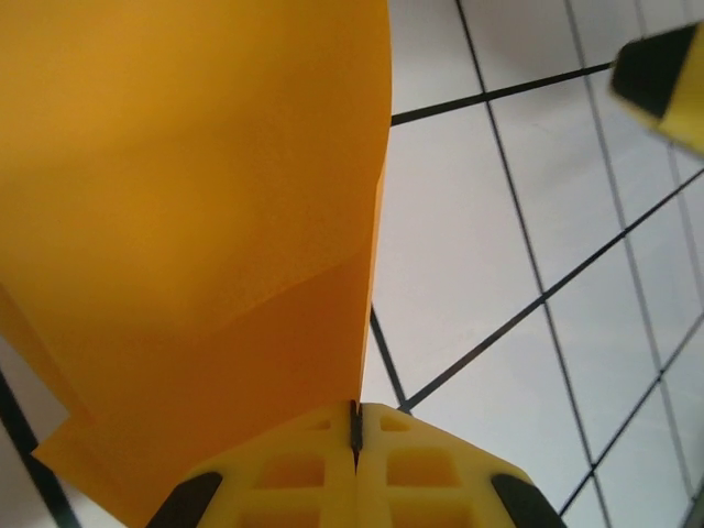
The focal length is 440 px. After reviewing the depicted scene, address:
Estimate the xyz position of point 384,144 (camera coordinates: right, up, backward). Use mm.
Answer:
(13, 45, -160)

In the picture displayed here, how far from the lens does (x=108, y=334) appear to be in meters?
0.108

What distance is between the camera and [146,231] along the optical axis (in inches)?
4.51

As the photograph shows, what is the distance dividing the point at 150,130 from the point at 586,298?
22.7cm

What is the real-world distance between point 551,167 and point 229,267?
0.585 ft

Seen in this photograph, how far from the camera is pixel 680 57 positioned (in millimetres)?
139

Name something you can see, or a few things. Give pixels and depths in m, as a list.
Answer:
- sheet (199,220): 0.124 m

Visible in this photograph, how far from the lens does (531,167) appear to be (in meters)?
0.215

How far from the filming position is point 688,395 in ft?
1.012

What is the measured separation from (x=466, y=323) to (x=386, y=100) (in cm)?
9.5

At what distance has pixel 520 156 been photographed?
0.691ft

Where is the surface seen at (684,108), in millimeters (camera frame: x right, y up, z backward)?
(110, 52, -142)

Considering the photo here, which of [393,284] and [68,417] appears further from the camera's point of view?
[393,284]

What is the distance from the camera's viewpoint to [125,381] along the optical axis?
0.359 feet

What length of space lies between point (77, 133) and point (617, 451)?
0.296 m

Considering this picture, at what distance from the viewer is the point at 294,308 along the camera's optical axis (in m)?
0.139

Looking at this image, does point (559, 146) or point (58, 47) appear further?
point (559, 146)

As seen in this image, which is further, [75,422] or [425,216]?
[425,216]
